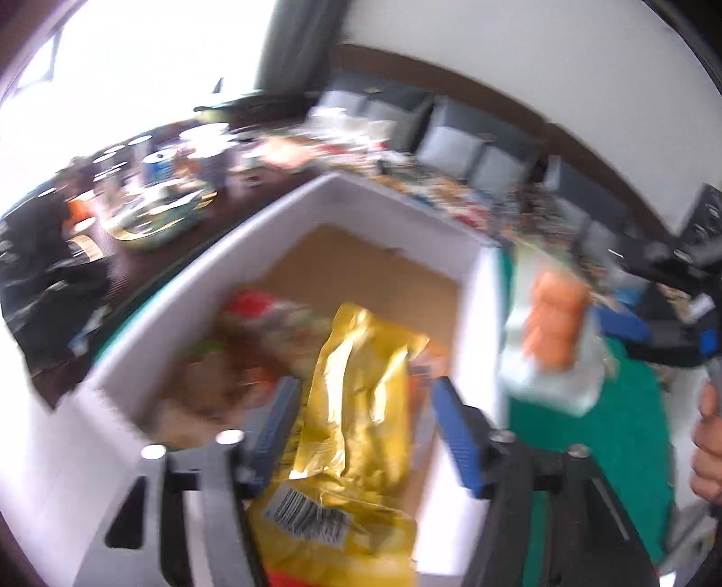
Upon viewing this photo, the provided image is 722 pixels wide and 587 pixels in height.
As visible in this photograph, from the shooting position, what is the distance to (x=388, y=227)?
1.573 ft

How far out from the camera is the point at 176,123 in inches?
29.96

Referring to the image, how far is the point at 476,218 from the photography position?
1006 mm

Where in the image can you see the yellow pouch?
(357, 398)

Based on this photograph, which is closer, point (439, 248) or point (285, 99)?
point (439, 248)

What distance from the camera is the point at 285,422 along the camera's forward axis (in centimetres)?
8.5

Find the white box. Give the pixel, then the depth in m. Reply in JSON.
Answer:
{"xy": [397, 212], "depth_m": 0.457}

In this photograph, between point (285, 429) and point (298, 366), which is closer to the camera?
point (285, 429)

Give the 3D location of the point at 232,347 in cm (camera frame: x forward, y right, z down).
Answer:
(27.3, -14.1, 3.9)

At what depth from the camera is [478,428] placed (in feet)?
0.261

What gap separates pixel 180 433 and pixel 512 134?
1625mm

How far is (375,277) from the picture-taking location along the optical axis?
0.447m

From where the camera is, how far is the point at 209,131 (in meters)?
0.579

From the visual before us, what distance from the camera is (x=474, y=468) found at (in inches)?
2.67

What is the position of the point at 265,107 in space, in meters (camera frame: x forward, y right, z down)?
(1.115, -0.521, -1.075)

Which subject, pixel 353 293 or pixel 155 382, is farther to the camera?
pixel 353 293

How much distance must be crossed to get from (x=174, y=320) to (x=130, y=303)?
0.264 m

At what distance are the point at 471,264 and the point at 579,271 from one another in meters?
0.977

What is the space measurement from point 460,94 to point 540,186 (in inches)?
25.66
